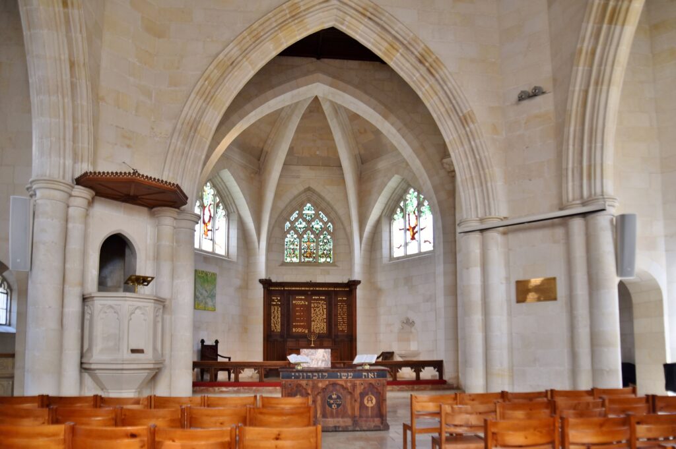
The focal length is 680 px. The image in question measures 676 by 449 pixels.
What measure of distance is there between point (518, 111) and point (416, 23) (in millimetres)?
2727

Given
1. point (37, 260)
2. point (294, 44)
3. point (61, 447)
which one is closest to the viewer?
point (61, 447)

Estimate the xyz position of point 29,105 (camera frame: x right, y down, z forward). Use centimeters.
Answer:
(-563, -217, 1239)

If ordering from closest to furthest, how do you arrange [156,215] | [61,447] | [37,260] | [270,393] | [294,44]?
[61,447] → [37,260] → [156,215] → [270,393] → [294,44]

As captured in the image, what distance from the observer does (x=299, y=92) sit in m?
17.5

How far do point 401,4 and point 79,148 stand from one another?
6.87 metres

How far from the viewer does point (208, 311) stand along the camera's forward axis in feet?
64.2

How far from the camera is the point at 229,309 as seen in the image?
801 inches

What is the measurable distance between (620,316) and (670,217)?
2.74 metres

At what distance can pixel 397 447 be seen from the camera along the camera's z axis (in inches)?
335

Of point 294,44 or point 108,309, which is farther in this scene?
point 294,44

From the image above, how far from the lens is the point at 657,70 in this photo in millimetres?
13867

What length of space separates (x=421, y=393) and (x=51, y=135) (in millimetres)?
9539

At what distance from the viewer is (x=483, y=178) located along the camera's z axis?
13148mm

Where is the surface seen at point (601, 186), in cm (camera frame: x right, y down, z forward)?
(453, -66, 1168)

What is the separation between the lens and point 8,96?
12.4m

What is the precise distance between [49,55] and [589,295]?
9.74 meters

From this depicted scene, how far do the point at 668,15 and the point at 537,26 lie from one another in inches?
114

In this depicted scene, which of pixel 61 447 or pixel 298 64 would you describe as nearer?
pixel 61 447

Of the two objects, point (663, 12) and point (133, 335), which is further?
point (663, 12)

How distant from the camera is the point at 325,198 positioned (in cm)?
2234

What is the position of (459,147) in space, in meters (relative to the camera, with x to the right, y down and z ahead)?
(2.42, -1.54, 13.52)

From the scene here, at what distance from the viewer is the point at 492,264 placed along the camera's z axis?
12.8 m
